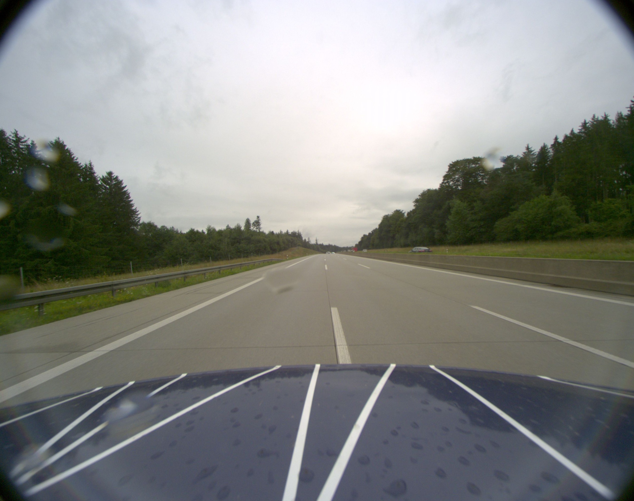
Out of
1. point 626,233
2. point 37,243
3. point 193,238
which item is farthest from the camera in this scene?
point 193,238

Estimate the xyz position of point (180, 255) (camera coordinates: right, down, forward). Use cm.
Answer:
(-4414, 88, 7131)

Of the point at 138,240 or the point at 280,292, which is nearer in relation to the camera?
the point at 280,292

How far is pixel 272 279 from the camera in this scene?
13.5 m

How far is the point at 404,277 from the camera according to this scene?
12.7m

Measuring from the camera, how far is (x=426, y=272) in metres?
14.6

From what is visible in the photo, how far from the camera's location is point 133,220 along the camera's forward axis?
58570mm

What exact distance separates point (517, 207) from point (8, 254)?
95.7 metres

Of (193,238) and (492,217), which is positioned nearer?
(492,217)

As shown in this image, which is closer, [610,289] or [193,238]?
[610,289]

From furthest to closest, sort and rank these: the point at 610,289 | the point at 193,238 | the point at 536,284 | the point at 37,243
the point at 193,238, the point at 37,243, the point at 536,284, the point at 610,289

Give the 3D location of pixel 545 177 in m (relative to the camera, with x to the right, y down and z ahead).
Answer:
(74.50, -24.57, 72.96)

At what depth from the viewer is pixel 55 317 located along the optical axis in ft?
20.3

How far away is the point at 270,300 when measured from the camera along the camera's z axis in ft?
25.5

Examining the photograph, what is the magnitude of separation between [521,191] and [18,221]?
91554mm

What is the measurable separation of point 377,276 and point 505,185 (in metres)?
63.0

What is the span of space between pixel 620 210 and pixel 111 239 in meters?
94.1

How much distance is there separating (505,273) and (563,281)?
8.60 ft

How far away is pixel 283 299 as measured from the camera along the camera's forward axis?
7860 millimetres

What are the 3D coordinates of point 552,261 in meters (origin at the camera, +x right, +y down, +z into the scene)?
(9.40, 0.33, 8.91)

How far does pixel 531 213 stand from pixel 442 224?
3700 cm

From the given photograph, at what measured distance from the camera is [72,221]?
122 ft

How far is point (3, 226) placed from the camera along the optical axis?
33.1m
